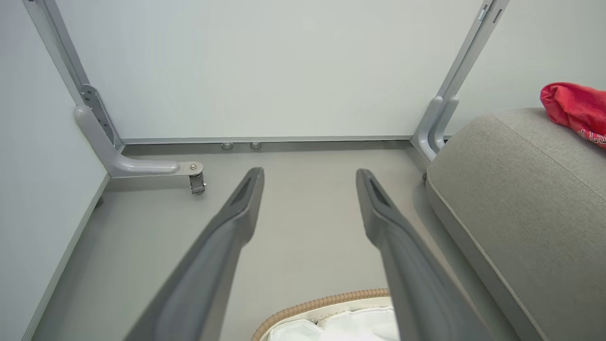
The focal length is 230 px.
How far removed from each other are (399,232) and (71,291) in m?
0.68

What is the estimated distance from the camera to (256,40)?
0.57m

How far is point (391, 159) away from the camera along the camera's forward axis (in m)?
0.91

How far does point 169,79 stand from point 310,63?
1.238 feet

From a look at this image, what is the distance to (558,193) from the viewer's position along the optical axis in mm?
370

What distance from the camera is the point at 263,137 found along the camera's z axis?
0.78m

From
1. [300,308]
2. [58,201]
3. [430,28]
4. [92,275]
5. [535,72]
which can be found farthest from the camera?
[535,72]

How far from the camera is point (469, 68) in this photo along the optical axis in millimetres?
716

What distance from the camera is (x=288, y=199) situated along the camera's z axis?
2.329 feet

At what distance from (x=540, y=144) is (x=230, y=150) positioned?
32.98 inches

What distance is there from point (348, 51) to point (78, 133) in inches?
26.52

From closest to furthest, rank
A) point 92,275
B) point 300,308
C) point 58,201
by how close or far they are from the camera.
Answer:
point 300,308
point 58,201
point 92,275

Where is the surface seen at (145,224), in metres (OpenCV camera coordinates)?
(-0.414, 0.114, 0.595)

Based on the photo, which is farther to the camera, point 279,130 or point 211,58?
point 279,130

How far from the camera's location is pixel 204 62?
1.899ft

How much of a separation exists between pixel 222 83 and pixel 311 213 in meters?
0.44

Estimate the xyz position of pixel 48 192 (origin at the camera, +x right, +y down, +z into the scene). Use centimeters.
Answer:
(-45.2, 2.1, 38.3)

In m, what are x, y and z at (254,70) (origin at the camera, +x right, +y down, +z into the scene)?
(-0.130, -0.299, 0.617)

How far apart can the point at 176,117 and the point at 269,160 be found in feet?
1.04

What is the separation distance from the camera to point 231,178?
74.6 cm

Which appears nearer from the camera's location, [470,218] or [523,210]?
[523,210]

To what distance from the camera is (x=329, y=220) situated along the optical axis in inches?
26.29
